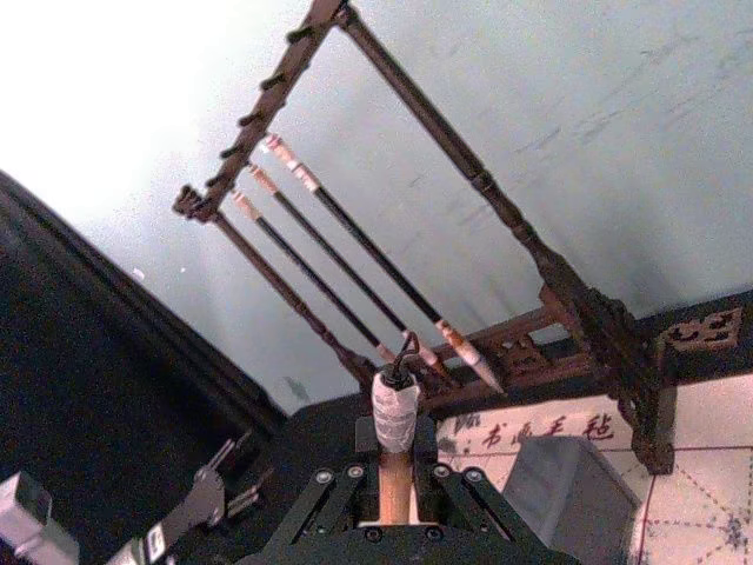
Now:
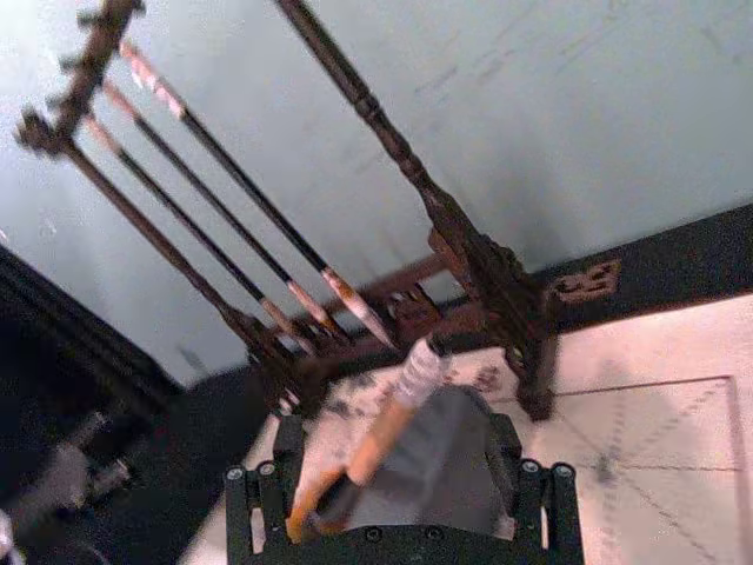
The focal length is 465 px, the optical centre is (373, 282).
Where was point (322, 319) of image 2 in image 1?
[433, 364]
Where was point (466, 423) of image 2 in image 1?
[584, 474]
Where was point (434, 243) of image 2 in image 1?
[546, 299]
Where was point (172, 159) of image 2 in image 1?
[304, 225]
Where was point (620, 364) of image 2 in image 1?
[747, 420]
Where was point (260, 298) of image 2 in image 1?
[376, 344]
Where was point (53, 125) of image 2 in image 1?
[204, 198]
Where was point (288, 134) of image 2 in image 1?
[397, 191]
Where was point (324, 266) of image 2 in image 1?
[438, 318]
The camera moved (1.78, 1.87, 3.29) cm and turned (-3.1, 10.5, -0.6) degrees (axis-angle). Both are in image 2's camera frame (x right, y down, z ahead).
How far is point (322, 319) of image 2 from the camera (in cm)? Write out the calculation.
Same point in image 1: (433, 364)
Lens distortion: small
Corrected for the turn = (433, 364) rotated by (3.1, -10.5, 0.6) degrees = (347, 338)
Parallax in x = 347 - 322 = 25 px
Pixels from centre = 347 - 373 = -26 px
Depth = (focal length * move right - pixels from centre * move ahead) / parallax = (465 * 1.78 - (-26) * 3.29) / 25 = (827.7 - (-85.54)) / 25 = 913.24 / 25 = 36.5 cm
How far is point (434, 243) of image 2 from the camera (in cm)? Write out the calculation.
Same point in image 1: (546, 299)
Lens distortion: small
Corrected for the turn = (546, 299) rotated by (3.1, -10.5, 0.6) degrees = (454, 275)
Parallax in y = 275 - 243 = 32 px
Pixels from centre = 275 - 282 = -7 px
Depth = (focal length * move down - pixels from centre * move ahead) / parallax = (465 * 1.87 - (-7) * 3.29) / 32 = (869.55 - (-23.03)) / 32 = 892.58 / 32 = 27.9 cm
